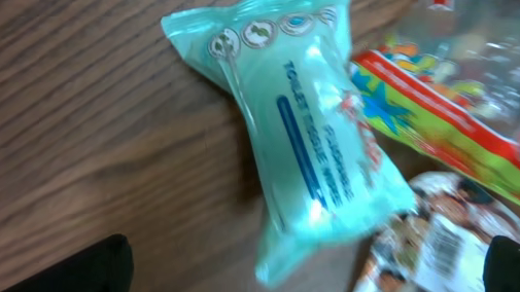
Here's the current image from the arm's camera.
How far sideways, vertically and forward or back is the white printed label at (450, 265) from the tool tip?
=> 7.4 centimetres to the right, 5.9 centimetres down and 5.0 centimetres forward, gripper frame.
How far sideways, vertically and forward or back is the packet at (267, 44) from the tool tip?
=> 1.3 centimetres to the left, 4.7 centimetres up and 6.2 centimetres forward, gripper frame.
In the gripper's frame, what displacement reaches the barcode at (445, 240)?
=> Using the gripper's own axes, the move from the fingertips to the barcode at (445, 240) is 7.3 centimetres to the right, 5.1 centimetres down and 6.0 centimetres forward.
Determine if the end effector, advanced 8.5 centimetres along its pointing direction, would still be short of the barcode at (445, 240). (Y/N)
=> N
